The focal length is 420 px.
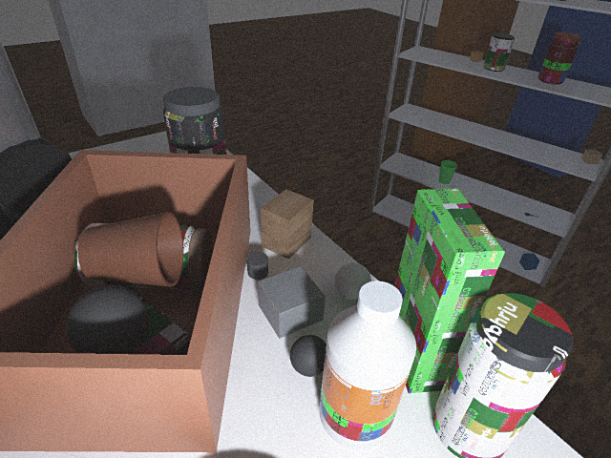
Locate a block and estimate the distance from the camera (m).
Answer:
[290,301], 0.440 m

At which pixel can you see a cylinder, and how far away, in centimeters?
[258,265], 50.5 centimeters

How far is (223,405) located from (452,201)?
0.27m

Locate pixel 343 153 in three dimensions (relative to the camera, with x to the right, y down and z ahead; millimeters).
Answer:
(223, -448, 2485)

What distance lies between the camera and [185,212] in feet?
1.83

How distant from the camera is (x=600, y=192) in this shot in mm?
2250

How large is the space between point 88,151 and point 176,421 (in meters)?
0.35

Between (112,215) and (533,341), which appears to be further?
(112,215)

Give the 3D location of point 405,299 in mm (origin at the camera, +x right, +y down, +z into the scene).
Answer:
(95, 67, 403)

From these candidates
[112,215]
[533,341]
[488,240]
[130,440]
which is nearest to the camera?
[533,341]

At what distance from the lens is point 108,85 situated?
2409mm

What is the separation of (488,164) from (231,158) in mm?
2271

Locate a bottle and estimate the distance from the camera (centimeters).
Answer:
(366, 367), 29.7 centimeters

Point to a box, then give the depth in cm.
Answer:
[443,281], 31.7 cm

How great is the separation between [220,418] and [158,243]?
187 mm

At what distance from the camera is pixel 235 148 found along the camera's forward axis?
2.48 meters

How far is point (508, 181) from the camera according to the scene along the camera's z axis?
7.542 feet

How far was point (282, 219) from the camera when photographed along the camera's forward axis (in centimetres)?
51.9

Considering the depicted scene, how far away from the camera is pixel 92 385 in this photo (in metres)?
0.29

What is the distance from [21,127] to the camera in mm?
484

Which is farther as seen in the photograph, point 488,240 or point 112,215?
point 112,215
